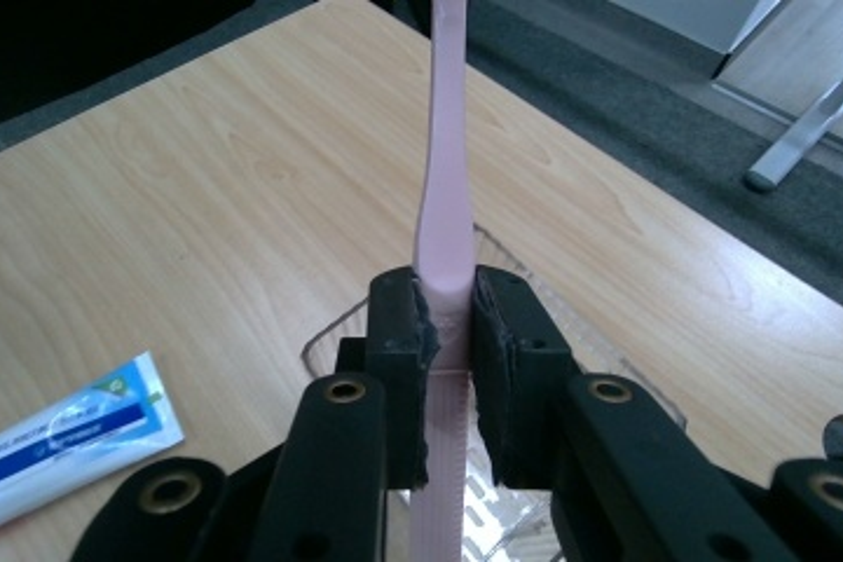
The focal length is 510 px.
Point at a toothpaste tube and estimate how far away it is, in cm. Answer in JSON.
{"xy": [108, 427], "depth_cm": 26.6}
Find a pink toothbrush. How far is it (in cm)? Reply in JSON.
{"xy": [443, 240], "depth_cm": 9.8}
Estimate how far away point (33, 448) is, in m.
0.251
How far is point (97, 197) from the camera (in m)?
0.367
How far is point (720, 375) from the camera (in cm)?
30.1
